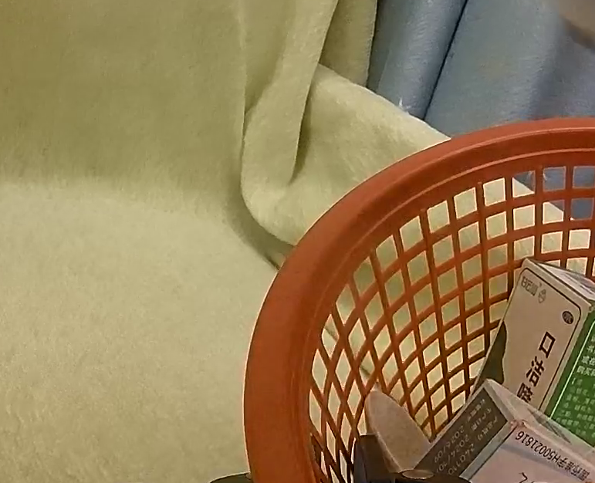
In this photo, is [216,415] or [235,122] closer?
[216,415]

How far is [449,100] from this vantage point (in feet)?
1.422

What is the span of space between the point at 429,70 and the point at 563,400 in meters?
0.367

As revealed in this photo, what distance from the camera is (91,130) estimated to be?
413mm

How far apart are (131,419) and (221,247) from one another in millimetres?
215

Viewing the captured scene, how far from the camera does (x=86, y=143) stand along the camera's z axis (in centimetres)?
41.8

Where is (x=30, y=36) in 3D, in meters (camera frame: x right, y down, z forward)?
(-0.184, -0.144, 0.346)

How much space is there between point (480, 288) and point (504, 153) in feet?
0.139

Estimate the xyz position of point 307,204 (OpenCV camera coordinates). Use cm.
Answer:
(0.8, -2.9, 45.0)

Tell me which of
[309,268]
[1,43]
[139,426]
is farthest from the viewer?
[1,43]

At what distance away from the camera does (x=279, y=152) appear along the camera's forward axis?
1.541ft

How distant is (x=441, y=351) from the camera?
167 mm

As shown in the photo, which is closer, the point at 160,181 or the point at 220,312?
the point at 220,312

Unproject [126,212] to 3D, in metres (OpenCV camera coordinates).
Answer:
(-0.132, -0.024, 0.429)

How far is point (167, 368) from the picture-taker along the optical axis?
0.299 m

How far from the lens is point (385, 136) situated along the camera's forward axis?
0.404 meters

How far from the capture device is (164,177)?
46.4 cm

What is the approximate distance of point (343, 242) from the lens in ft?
0.427

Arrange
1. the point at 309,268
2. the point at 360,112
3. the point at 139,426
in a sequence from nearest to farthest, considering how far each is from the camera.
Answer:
the point at 309,268, the point at 139,426, the point at 360,112

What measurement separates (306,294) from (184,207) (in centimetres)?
37.3

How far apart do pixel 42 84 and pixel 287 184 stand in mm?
214

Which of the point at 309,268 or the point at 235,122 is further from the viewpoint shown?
the point at 235,122

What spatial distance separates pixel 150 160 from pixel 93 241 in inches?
4.03
